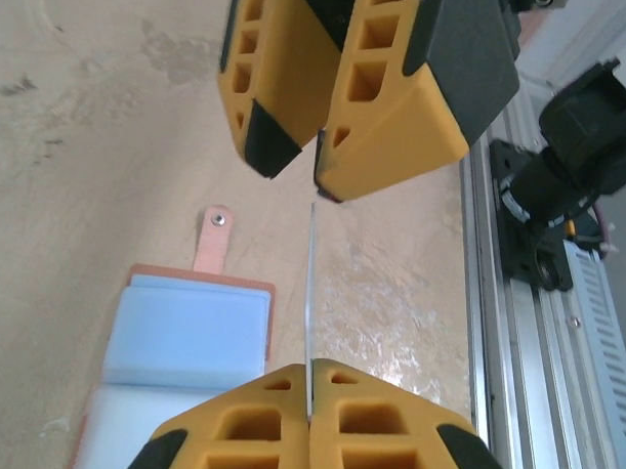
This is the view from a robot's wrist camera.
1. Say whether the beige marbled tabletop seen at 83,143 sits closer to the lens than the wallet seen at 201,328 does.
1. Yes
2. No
2.
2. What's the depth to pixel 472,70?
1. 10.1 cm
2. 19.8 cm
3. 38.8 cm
1.
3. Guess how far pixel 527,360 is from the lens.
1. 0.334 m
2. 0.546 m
1.
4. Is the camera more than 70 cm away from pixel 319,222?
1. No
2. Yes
1.
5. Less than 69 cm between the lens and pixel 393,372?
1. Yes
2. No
1.
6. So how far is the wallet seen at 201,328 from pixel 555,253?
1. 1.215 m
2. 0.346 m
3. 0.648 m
2.
